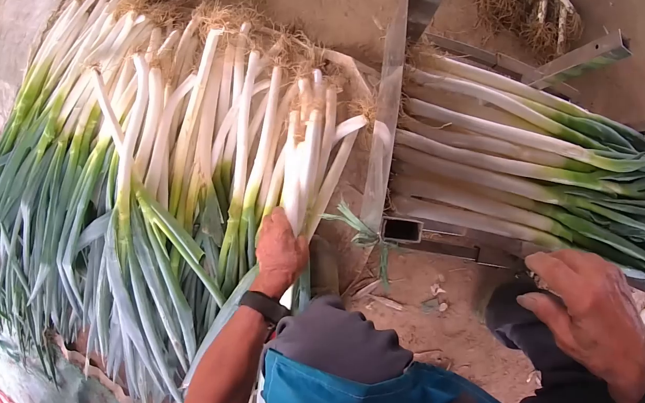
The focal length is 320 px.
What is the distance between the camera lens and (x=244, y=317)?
1.295 feet

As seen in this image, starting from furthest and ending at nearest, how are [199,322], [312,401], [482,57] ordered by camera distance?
[199,322]
[482,57]
[312,401]

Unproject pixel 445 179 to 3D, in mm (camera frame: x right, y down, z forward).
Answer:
(174, -33, 434)

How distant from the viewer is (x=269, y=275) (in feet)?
1.510

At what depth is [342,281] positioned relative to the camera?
26.04 inches

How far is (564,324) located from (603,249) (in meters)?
0.345

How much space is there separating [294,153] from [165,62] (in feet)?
1.068

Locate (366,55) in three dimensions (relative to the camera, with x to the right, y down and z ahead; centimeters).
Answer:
(9.8, -32.1, 64.9)

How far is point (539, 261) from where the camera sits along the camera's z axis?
0.752 feet

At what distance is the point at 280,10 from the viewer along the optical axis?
63.3 cm

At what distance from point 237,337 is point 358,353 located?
20.6cm

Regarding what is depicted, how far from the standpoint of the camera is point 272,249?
18.98 inches

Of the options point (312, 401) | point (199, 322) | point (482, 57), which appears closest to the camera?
point (312, 401)

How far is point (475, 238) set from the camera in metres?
0.642

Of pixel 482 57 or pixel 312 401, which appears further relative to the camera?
pixel 482 57

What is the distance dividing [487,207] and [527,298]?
234 mm

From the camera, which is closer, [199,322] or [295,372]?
[295,372]

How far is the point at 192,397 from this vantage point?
300 millimetres

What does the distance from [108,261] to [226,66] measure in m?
0.445

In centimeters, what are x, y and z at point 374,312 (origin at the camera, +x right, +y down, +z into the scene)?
(11.5, 23.8, 66.1)

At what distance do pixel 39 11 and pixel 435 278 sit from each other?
142.5 centimetres

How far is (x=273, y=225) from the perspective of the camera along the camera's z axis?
51.2 cm

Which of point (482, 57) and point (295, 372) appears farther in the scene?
point (482, 57)
